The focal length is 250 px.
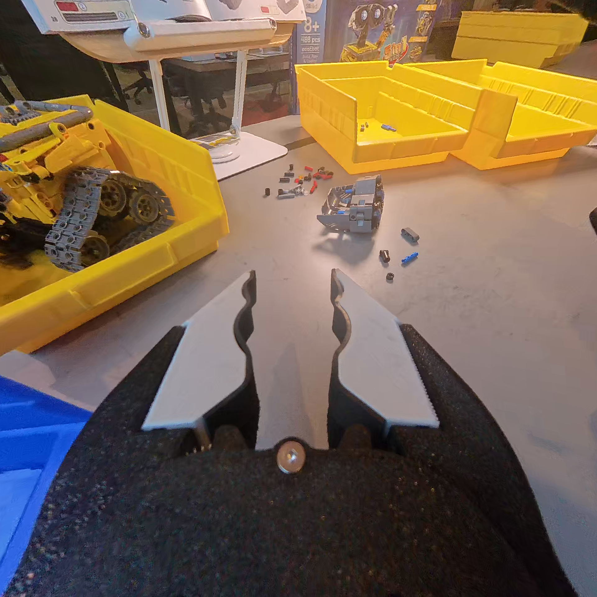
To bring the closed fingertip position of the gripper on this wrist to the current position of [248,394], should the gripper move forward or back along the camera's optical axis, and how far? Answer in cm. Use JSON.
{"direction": "back", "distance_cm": 8.1}

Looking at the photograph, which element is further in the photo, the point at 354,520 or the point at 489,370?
the point at 489,370

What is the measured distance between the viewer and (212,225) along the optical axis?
24.5 centimetres

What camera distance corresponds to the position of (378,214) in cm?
28.4

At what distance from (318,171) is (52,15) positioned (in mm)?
323

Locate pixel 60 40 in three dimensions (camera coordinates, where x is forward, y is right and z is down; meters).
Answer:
(1.397, -1.327, -1.438)

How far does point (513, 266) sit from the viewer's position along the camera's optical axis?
27.4 cm

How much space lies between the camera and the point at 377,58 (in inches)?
22.79

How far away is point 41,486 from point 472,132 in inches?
24.32

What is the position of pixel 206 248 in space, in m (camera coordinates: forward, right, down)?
(0.274, -0.100, -0.055)

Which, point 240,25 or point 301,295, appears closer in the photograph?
point 301,295

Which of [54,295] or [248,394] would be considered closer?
[248,394]

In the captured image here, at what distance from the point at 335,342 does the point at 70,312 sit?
208 mm

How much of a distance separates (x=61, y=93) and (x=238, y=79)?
6.444 feet

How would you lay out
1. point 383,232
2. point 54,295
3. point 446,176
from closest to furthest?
point 54,295 < point 383,232 < point 446,176

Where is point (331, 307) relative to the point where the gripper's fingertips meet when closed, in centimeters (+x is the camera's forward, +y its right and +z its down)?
(8.4, 3.1, 2.3)

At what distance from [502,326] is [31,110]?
459 millimetres

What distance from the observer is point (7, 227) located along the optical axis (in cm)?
25.0

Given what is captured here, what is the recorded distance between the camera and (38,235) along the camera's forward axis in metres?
0.243

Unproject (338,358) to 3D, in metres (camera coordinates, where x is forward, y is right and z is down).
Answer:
(0.081, 0.013, 0.020)

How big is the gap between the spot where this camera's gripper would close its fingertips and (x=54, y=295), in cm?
17.6

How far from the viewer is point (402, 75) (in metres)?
0.506

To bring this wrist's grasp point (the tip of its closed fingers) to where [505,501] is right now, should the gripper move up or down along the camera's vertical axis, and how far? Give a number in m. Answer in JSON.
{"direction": "down", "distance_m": 0.054}

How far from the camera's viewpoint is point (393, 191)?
0.382 metres

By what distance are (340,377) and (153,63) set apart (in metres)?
0.444

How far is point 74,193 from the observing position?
0.741 ft

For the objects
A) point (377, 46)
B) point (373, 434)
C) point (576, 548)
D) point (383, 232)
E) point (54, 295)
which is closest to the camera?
point (373, 434)
